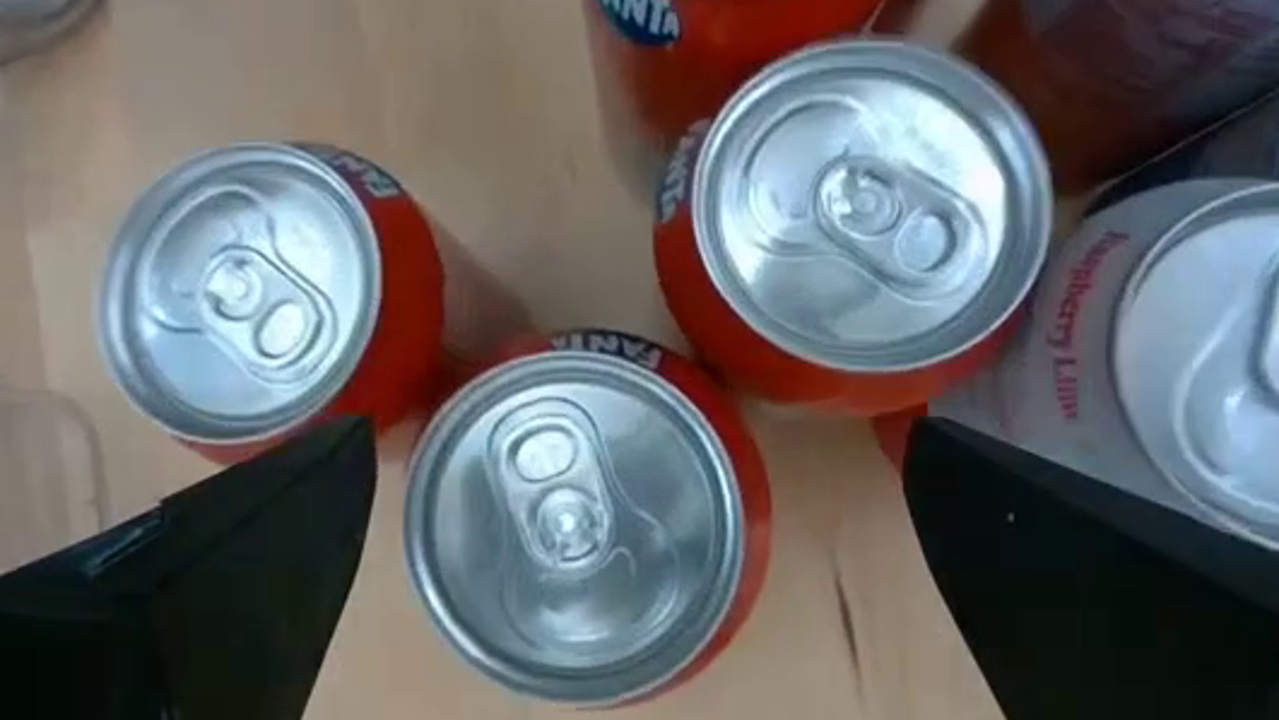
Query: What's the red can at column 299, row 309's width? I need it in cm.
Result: I'd estimate 6.1 cm.
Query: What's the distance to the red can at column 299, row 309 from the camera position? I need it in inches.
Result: 5.3 in from the camera.
